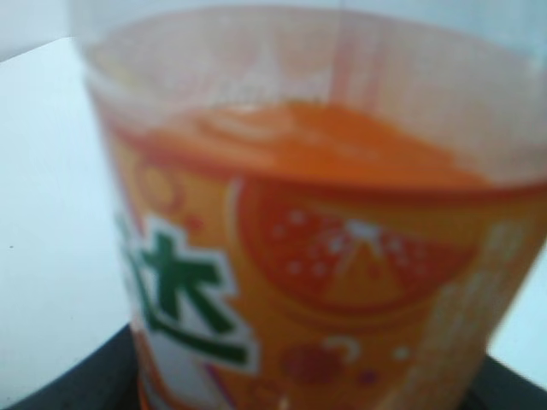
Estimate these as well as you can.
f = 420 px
1. Of the two, point (50, 102) and point (104, 278), which one is farther back?
[A] point (104, 278) [B] point (50, 102)
B
2. How far is point (14, 268) from me, looking through this camera?
[A] 24.3 cm [B] 36.9 cm
A
3. From where this photo was taken, how far away is point (44, 91)?
[A] 22.5 cm [B] 181.3 cm [C] 45.1 cm [D] 90.4 cm
C
4. Which is the more distant of point (17, 318) and point (108, 231)?
[A] point (108, 231) [B] point (17, 318)
A
5. Tell me how far into the scene point (66, 146) sits, measured from the camera.
[A] 36.3 cm [B] 283.3 cm [C] 72.0 cm [D] 142.8 cm
A
